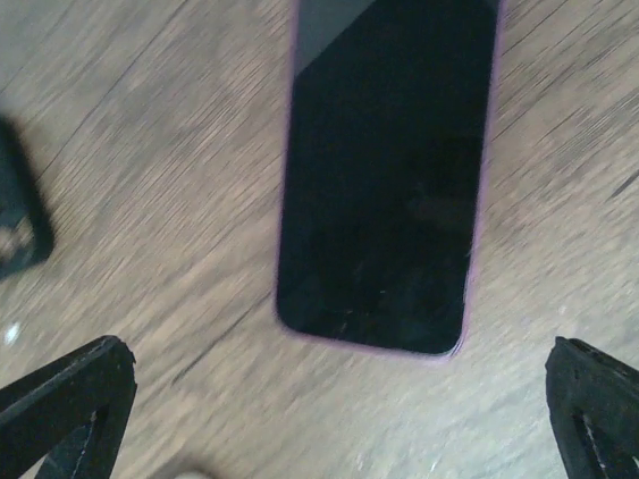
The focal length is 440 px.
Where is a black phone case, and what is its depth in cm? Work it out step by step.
Pixel: (6, 198)
Edges: (12, 129), (12, 272)
Apparent size = 272 - 129 = 143 px
Actual size ≈ 6.7 cm
Depth = focal length · actual size / apparent size = 440 · 6.7 / 143 = 20.6 cm
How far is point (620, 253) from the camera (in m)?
0.15
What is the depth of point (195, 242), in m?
0.19
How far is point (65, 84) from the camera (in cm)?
19.8
